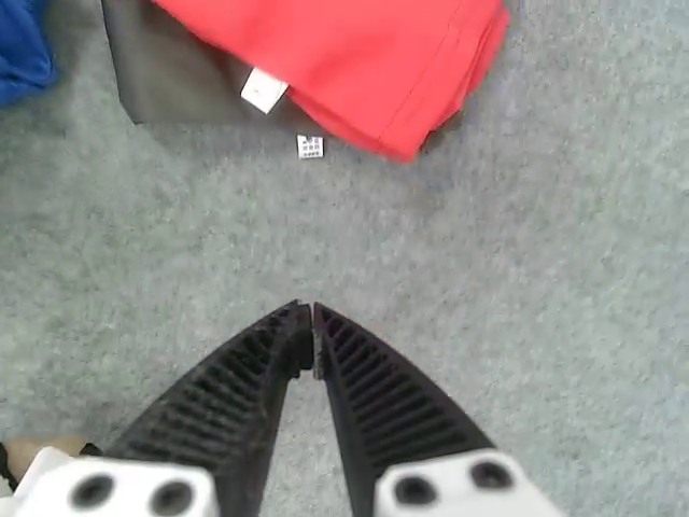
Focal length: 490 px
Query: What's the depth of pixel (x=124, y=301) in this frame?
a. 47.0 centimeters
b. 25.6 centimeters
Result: b.
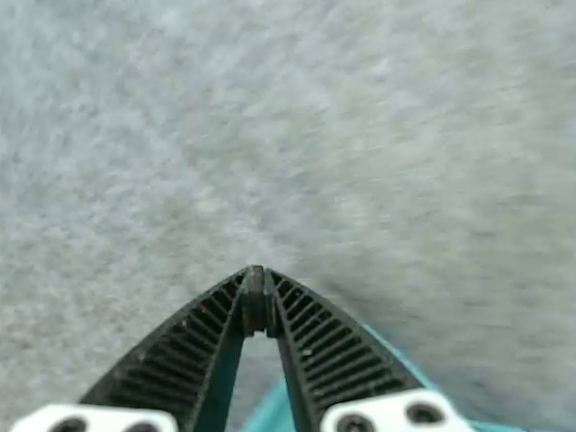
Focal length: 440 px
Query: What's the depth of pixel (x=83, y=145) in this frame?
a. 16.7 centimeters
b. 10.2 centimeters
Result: a.
